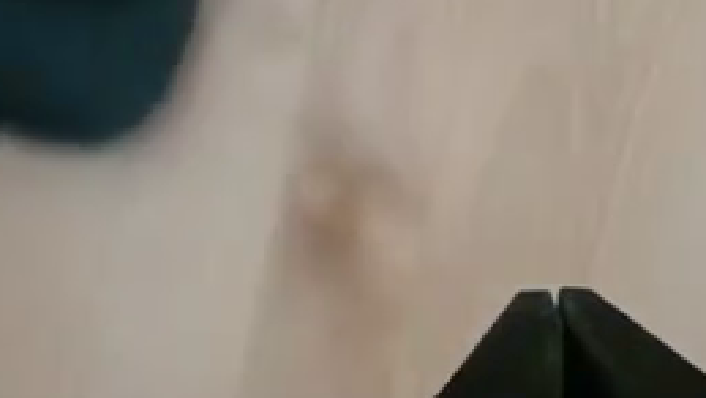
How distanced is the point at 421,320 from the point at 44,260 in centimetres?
11.4

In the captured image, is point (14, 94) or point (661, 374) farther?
point (14, 94)

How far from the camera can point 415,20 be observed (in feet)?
0.87

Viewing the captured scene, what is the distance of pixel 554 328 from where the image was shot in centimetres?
9.0

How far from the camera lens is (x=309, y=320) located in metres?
0.27

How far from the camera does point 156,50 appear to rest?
0.821 feet

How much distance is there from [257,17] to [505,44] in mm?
75

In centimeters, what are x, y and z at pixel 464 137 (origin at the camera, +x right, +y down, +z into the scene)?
(3.5, -1.9, 26.7)

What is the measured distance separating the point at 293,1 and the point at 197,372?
0.12m

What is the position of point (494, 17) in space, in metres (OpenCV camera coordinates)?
(0.044, -0.055, 0.265)

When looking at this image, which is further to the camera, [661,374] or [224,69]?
[224,69]

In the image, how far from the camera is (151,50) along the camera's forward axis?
249 mm

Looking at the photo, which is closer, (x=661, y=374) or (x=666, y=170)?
(x=661, y=374)

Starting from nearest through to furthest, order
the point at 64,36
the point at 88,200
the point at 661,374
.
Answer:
1. the point at 661,374
2. the point at 64,36
3. the point at 88,200

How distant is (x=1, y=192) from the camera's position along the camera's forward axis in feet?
0.90

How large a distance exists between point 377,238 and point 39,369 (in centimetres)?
10.8

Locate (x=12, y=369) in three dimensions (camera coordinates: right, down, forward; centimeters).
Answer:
(-10.0, 5.0, 27.5)

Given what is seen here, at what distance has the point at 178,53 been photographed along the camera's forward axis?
255 mm

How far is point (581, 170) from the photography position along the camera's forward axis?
265 millimetres

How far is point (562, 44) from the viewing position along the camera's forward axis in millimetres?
265

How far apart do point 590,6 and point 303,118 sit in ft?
0.31

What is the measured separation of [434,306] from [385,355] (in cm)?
2.1

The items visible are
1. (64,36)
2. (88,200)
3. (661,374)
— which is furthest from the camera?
(88,200)
